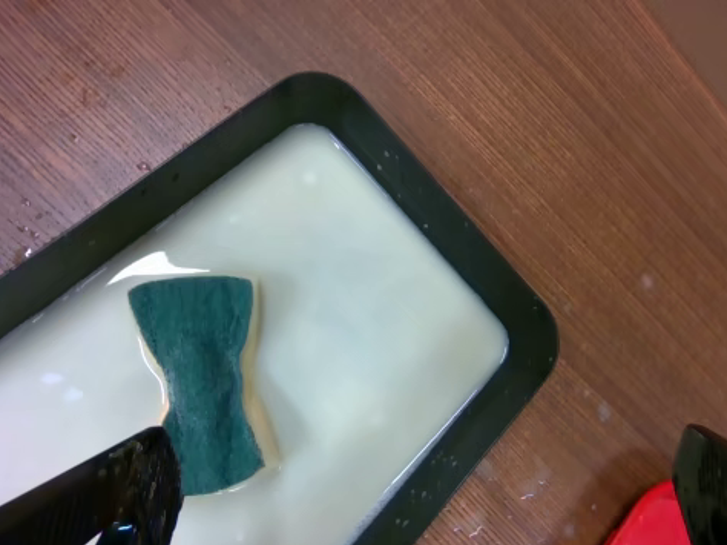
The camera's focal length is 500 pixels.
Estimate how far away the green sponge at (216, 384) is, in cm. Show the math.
True size ≈ 8.5 cm
Edges: (186, 278), (243, 479)
Size in pixels = √((243 − 186)² + (479 − 278)²) = 209 px
Depth = focal length × true size ÷ size in pixels = 500 × 8.5 ÷ 209 = 20.3 cm
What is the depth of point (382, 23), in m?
0.295
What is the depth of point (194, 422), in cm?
19.8
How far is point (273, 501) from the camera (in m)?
0.230
